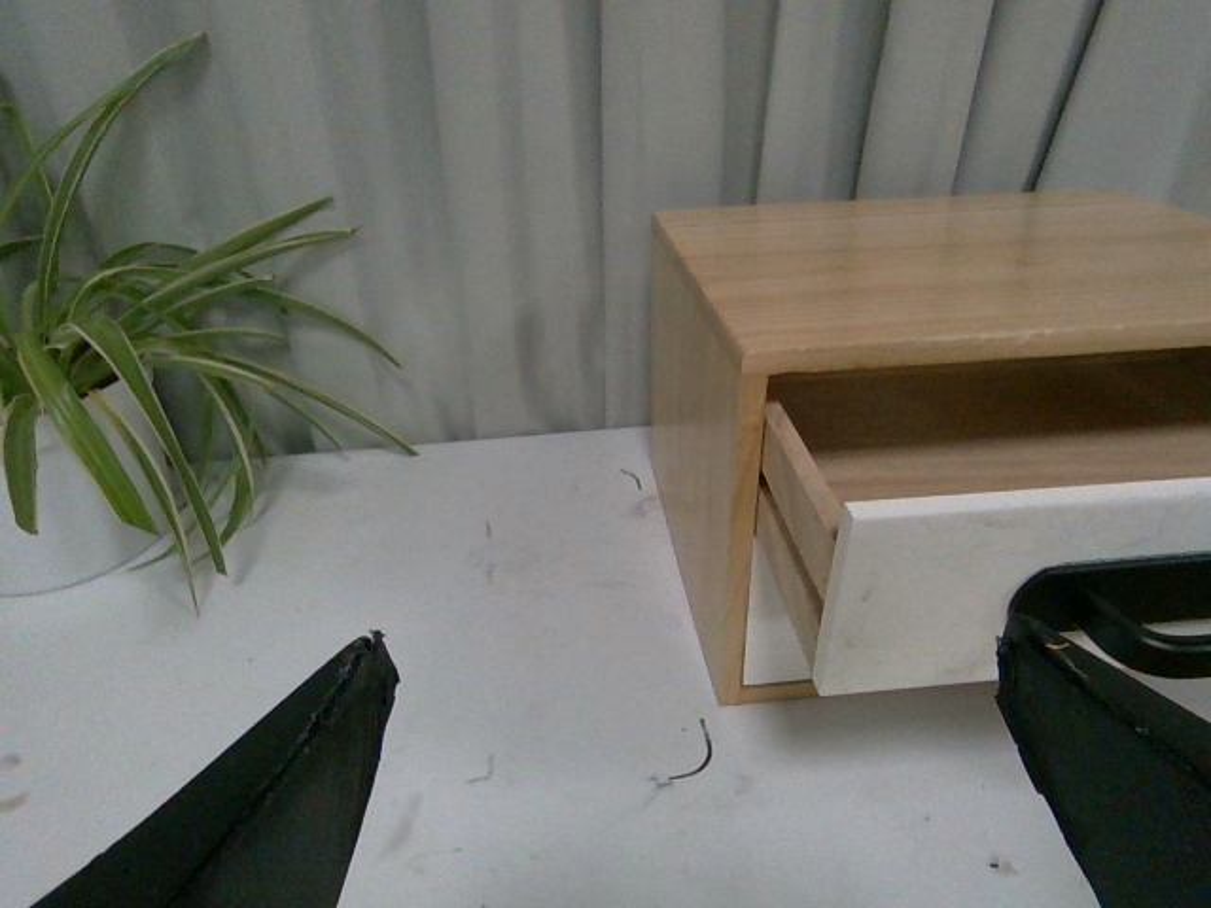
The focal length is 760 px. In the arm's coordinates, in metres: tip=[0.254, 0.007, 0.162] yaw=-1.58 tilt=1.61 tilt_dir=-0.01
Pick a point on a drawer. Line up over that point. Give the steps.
Drawer: pixel (926, 577)
Where the gripper would land: below the image
Offset right in the image ≈ 0.096 m
Offset up in the image ≈ 0.117 m
Image right, in the arm's axes = (cos(yaw), sin(yaw)) = (cos(-1.58), sin(-1.58)) = (-0.009, -1.000)
Image up, in the arm's axes = (-sin(yaw), cos(yaw)) = (1.000, -0.009)
Move = offset right × image right + offset up × image up = 0.096 × (-0.009, -1.000) + 0.117 × (1.000, -0.009) = (0.116, -0.097) m
New position = tip + move = (0.254, 0.007) + (0.116, -0.097) = (0.370, -0.090) m
Distance to move = √(0.116² + (-0.097)²) = 0.151 m
Already lined up (within 0.02 m)? 0.151 ≥ 0.02, so no
